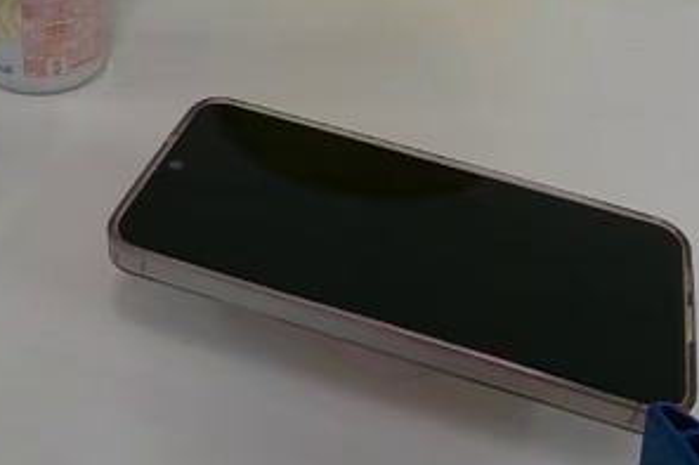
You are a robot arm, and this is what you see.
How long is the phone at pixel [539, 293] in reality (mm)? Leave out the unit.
162
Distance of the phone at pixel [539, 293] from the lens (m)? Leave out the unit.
0.258
